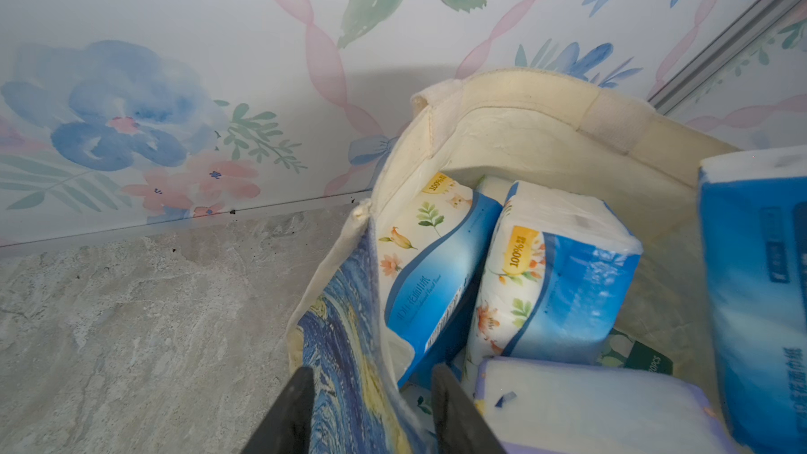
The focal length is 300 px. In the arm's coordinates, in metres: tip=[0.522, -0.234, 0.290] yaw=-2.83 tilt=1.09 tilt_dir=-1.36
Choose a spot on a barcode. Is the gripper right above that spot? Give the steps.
Barcode: at (450, 310)
Where the gripper would land: (347, 397)
Error right in the image ≈ 0.059 m
Error up in the image ≈ 0.043 m
Image right, in the arm's axes = (cos(yaw), sin(yaw)) = (cos(-2.83), sin(-2.83)) = (-0.952, -0.307)
Image up, in the arm's axes = (-sin(yaw), cos(yaw)) = (0.307, -0.952)
Move = error right × image right + error up × image up = 0.059 × (-0.952, -0.307) + 0.043 × (0.307, -0.952) = (-0.043, -0.059) m
Goal = tip + move = (0.522, -0.234) + (-0.043, -0.059) = (0.479, -0.293) m
Length of the move = √((-0.043)² + (-0.059)²) = 0.073 m
Lined up (within 0.02 m)? 0.073 ≥ 0.02, so no
